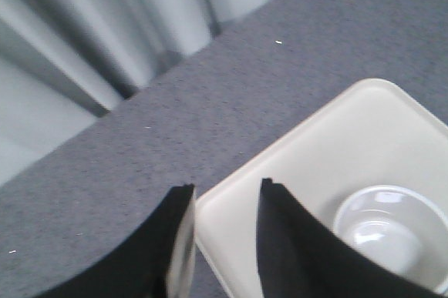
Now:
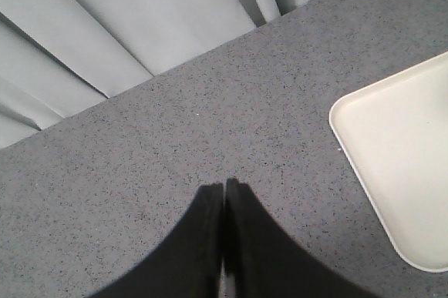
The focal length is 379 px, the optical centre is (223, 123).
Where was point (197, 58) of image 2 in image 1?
[32, 167]
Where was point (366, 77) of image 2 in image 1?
[218, 168]
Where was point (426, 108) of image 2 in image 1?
hidden
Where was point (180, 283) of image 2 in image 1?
on the gripper
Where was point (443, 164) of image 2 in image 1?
hidden
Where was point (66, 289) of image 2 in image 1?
out of view
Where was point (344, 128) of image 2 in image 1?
[205, 234]
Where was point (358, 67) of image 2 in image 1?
[209, 157]
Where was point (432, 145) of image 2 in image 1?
hidden
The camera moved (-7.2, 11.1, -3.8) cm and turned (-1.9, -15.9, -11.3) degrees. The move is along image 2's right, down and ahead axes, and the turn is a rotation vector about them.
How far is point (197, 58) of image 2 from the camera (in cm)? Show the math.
Match in image 1: (32, 167)
Lens distortion: small
Corrected for the turn = (32, 167) rotated by (1.9, 15.9, 11.3) degrees = (147, 126)
Disparity in y = 126 - 58 = 68 px
Pixels from centre = 126 - 123 = 3 px
Depth = (focal length × move down - pixels from centre × move ahead) / disparity = (379 × 11.1 - 3 × (-3.8)) / 68 = (4206.9 - (-11.4)) / 68 = 4218.3 / 68 = 62.0 cm
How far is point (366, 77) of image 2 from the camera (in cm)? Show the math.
Match in image 1: (218, 168)
Lens distortion: small
Corrected for the turn = (218, 168) rotated by (1.9, 15.9, 11.3) degrees = (317, 165)
Disparity in y = 165 - 77 = 88 px
Pixels from centre = 165 - 123 = 42 px
Depth = (focal length × move down - pixels from centre × move ahead) / disparity = (379 × 11.1 - 42 × (-3.8)) / 88 = (4206.9 - (-159.6)) / 88 = 4366.5 / 88 = 49.6 cm
